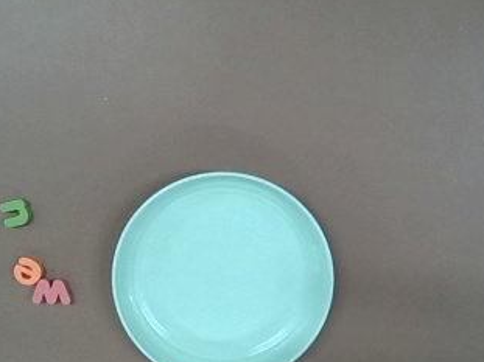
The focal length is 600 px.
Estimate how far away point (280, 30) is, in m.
0.525
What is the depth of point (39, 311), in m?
0.573
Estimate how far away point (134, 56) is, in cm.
52.9
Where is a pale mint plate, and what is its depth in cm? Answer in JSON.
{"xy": [224, 263], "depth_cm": 55.9}
